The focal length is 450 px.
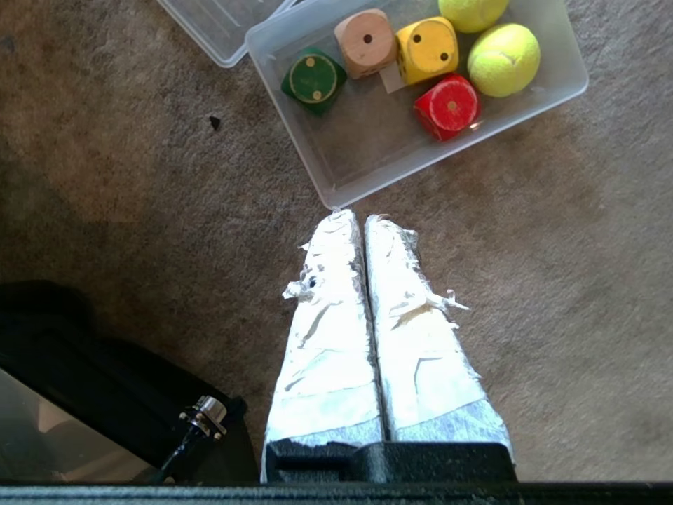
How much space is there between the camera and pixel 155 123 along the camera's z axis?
484 mm

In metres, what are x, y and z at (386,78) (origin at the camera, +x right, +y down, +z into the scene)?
(0.052, -0.182, 0.475)

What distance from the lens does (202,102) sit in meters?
0.48

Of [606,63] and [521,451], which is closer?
[606,63]

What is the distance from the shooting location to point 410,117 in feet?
1.59

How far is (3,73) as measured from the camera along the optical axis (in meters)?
0.47

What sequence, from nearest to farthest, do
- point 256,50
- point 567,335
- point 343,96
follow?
point 256,50, point 343,96, point 567,335

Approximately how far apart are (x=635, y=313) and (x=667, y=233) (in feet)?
0.33

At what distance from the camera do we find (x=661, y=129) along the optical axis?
50.1 centimetres

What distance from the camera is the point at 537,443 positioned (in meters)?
0.59

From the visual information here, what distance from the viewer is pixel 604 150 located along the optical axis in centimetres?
50.4

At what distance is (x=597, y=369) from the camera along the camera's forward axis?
569mm

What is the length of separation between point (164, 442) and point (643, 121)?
1.865 feet

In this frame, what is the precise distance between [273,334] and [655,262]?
18.10 inches

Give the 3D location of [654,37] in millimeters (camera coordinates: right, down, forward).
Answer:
(331, -224, 479)

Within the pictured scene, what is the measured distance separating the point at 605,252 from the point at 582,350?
4.90 inches

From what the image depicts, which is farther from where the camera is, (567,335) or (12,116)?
(567,335)

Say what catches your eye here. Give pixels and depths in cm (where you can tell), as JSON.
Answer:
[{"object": "green die", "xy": [313, 78], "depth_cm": 42.8}, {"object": "clear box", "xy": [362, 175]}]
